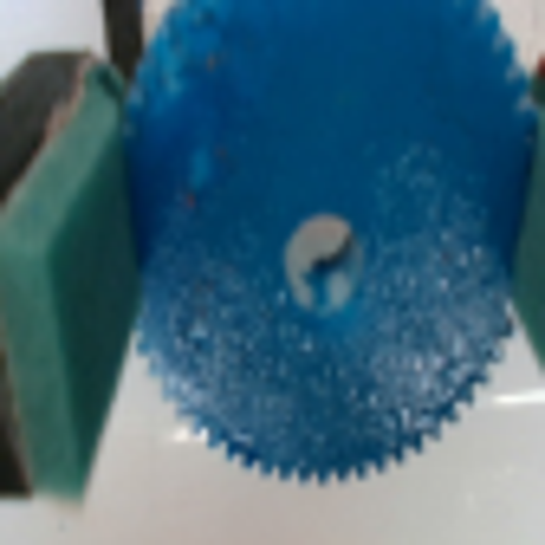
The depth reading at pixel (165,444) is 35.4 cm.
